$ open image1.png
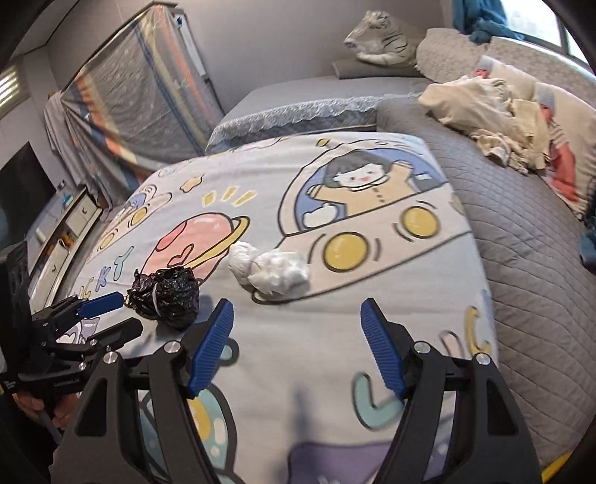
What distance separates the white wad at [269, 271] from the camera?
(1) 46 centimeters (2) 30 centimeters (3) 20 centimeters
(3) 20 centimeters
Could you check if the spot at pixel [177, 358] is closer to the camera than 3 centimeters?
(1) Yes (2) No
(2) No
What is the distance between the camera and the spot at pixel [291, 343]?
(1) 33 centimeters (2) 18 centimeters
(2) 18 centimeters
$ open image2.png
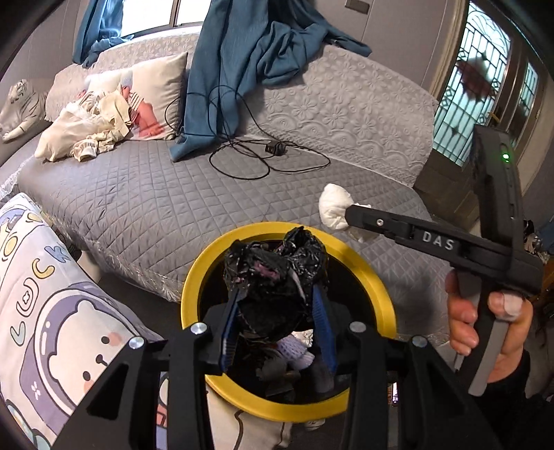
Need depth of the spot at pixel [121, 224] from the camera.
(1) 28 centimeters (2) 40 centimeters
(2) 40 centimeters
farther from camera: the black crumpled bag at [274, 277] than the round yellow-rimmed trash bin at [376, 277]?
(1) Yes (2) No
(2) No
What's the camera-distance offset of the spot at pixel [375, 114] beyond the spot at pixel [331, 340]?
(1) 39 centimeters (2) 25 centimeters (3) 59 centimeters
(3) 59 centimeters
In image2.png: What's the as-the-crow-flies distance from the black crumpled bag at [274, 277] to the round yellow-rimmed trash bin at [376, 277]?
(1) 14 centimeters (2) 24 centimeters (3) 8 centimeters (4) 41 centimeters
(2) 24 centimeters
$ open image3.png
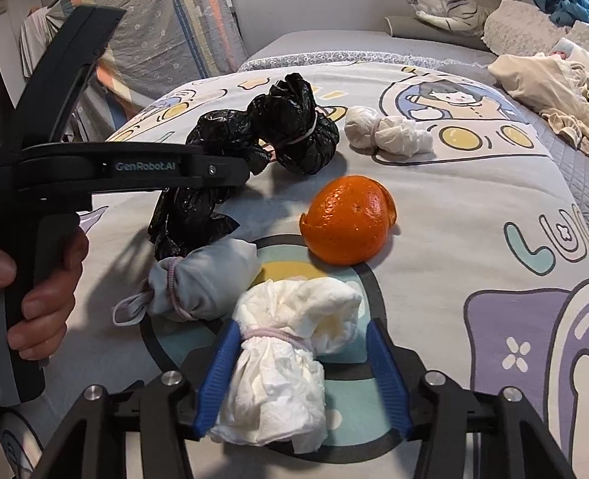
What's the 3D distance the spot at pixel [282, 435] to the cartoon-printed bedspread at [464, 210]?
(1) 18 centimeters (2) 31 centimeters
(1) 18 centimeters
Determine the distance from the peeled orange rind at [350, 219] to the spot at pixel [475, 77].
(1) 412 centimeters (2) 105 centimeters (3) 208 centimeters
(2) 105 centimeters
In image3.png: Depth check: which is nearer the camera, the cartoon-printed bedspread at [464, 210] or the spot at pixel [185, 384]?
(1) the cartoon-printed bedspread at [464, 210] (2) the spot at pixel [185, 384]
(2) the spot at pixel [185, 384]
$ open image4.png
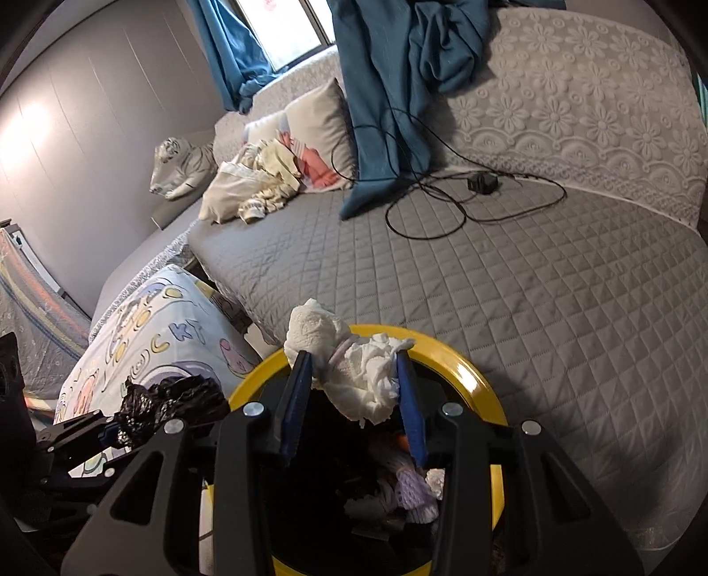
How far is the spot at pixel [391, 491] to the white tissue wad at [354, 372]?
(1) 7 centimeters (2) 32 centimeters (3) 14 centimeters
(2) 32 centimeters
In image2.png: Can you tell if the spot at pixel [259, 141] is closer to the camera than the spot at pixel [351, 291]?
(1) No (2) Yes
(1) No
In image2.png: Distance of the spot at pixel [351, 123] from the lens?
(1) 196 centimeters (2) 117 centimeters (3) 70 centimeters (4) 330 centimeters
(3) 70 centimeters
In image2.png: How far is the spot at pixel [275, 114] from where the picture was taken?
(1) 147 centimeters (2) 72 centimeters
(2) 72 centimeters
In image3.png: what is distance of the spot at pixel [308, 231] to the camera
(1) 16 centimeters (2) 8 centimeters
(1) 16 centimeters
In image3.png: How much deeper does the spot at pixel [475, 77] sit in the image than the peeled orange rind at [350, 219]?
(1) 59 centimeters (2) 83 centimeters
(1) 59 centimeters
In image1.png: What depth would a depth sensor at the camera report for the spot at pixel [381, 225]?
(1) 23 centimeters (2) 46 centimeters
(1) 23 centimeters
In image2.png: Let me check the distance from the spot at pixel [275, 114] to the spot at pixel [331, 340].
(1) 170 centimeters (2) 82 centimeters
(2) 82 centimeters
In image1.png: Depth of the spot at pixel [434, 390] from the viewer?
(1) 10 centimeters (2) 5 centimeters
(2) 5 centimeters
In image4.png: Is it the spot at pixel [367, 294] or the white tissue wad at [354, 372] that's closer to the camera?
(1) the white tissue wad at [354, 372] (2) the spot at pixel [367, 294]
(1) the white tissue wad at [354, 372]
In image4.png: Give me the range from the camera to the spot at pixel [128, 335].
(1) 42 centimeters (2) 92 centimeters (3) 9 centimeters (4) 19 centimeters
(1) 42 centimeters
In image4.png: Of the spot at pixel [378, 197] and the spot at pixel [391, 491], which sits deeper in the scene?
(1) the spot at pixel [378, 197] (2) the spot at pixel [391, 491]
(1) the spot at pixel [378, 197]
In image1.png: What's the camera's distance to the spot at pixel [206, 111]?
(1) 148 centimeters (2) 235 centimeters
(1) 148 centimeters
